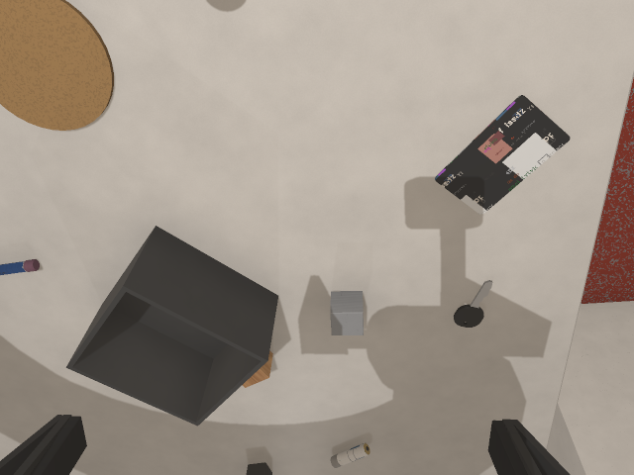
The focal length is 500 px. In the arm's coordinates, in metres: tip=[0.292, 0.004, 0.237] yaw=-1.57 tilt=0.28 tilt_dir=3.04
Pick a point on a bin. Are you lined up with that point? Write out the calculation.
Bin: pixel (167, 344)
Where the gripper would land: (326, 64)
Offset right in the image ≈ -0.157 m
Offset up in the image ≈ -0.271 m
Image right, in the arm's axes = (cos(yaw), sin(yaw)) = (cos(-1.57), sin(-1.57)) = (0.001, -1.000)
Image up, in the arm's axes = (-sin(yaw), cos(yaw)) = (1.000, 0.001)
Move = offset right × image right + offset up × image up = -0.157 × (0.001, -1.000) + (-0.271) × (1.000, 0.001) = (-0.271, 0.157) m
Goal = tip + move = (0.292, 0.004) + (-0.271, 0.157) = (0.021, 0.161) m
Distance to move = √((-0.271)² + 0.157²) = 0.313 m
Lined up (within 0.02 m)? 0.313 ≥ 0.02, so no
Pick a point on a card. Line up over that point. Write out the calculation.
Card: pixel (502, 155)
Where the gripper would land: (326, 64)
Offset right in the image ≈ 0.131 m
Offset up in the image ≈ -0.067 m
Image right, in the arm's axes = (cos(yaw), sin(yaw)) = (cos(-1.57), sin(-1.57)) = (0.001, -1.000)
Image up, in the arm's axes = (-sin(yaw), cos(yaw)) = (1.000, 0.001)
Move = offset right × image right + offset up × image up = 0.131 × (0.001, -1.000) + (-0.067) × (1.000, 0.001) = (-0.067, -0.131) m
Goal = tip + move = (0.292, 0.004) + (-0.067, -0.131) = (0.225, -0.127) m
Distance to move = √((-0.067)² + (-0.131)²) = 0.147 m
Lined up to begin with (within 0.02 m)? 0.147 ≥ 0.02, so no
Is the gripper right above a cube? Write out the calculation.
Cube: pixel (347, 313)
Where the gripper would land: (326, 64)
Offset right in the image ≈ 0.018 m
Offset up in the image ≈ -0.206 m
Image right, in the arm's axes = (cos(yaw), sin(yaw)) = (cos(-1.57), sin(-1.57)) = (0.001, -1.000)
Image up, in the arm's axes = (-sin(yaw), cos(yaw)) = (1.000, 0.001)
Move = offset right × image right + offset up × image up = 0.018 × (0.001, -1.000) + (-0.206) × (1.000, 0.001) = (-0.206, -0.018) m
Goal = tip + move = (0.292, 0.004) + (-0.206, -0.018) = (0.086, -0.014) m
Distance to move = √((-0.206)² + (-0.018)²) = 0.207 m
Lined up (within 0.02 m)? 0.207 ≥ 0.02, so no
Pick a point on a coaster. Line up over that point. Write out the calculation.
Coaster: pixel (52, 64)
Where the gripper would land: (326, 64)
Offset right in the image ≈ -0.189 m
Offset up in the image ≈ 0.001 m
Image right, in the arm's axes = (cos(yaw), sin(yaw)) = (cos(-1.57), sin(-1.57)) = (0.001, -1.000)
Image up, in the arm's axes = (-sin(yaw), cos(yaw)) = (1.000, 0.001)
Move = offset right × image right + offset up × image up = -0.189 × (0.001, -1.000) + 0.001 × (1.000, 0.001) = (0.001, 0.189) m
Goal = tip + move = (0.292, 0.004) + (0.001, 0.189) = (0.293, 0.193) m
Distance to move = √(0.001² + 0.189²) = 0.189 m
Lined up to begin with (within 0.02 m)? 0.189 ≥ 0.02, so no
